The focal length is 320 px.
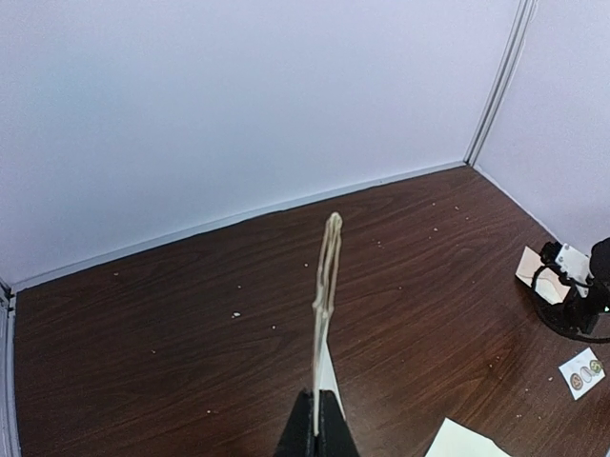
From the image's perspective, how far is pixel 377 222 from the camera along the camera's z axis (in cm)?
60.3

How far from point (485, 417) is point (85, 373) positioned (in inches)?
21.25

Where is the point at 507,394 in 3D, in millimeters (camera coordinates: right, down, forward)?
(282, 227, 371)

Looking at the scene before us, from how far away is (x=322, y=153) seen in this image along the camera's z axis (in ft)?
1.937

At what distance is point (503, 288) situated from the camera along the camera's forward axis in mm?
517

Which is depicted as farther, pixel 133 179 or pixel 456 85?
pixel 456 85

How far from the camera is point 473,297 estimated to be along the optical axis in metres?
0.496

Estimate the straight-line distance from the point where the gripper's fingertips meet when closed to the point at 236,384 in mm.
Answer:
309

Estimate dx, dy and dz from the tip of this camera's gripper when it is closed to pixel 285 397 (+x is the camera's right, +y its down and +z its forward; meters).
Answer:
(-0.035, 0.139, 0.262)

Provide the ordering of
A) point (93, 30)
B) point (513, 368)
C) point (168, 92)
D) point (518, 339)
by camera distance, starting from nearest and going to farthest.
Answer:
point (93, 30)
point (168, 92)
point (513, 368)
point (518, 339)

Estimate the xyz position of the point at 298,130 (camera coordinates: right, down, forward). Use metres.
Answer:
(-0.026, -0.185, 0.530)

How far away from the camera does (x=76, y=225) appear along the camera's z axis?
41.1cm

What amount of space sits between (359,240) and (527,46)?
2.251 ft

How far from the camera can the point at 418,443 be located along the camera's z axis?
0.324 m

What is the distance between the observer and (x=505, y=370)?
398 millimetres

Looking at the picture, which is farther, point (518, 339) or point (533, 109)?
point (533, 109)

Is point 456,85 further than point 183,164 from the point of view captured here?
Yes

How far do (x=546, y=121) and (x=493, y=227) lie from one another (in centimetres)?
33.2

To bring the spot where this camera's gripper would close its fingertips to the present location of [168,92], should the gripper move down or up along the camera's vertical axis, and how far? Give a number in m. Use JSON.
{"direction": "up", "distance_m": 0.250}

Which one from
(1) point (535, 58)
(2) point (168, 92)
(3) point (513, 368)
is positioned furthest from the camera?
(1) point (535, 58)

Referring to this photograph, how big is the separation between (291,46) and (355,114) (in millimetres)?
193

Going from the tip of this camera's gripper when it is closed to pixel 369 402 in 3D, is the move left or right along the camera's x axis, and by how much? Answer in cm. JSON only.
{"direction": "right", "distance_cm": 6.8}

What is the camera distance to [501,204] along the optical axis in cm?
71.4

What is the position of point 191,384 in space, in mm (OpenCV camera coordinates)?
(-151, 180, 349)

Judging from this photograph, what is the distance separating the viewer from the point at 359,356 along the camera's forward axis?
40.5 cm

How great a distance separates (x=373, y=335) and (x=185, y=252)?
0.319 metres

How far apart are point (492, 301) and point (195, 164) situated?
1.781 ft
